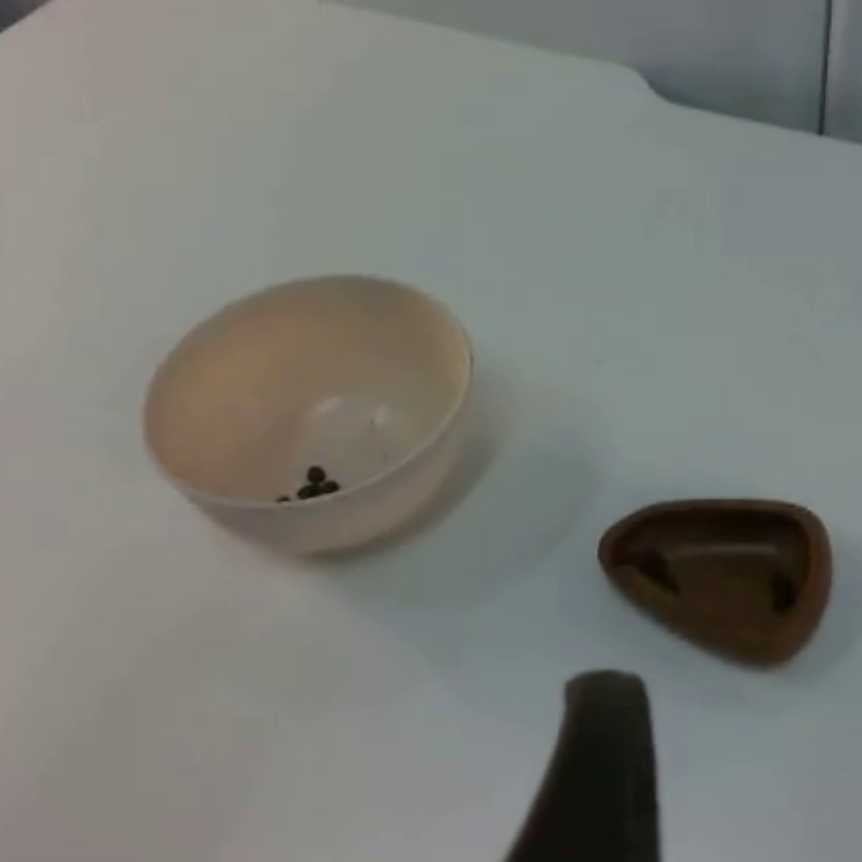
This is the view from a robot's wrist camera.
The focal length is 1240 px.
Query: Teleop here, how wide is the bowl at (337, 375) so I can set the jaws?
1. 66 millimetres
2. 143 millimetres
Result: 2
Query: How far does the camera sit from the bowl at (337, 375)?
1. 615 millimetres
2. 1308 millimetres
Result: 1
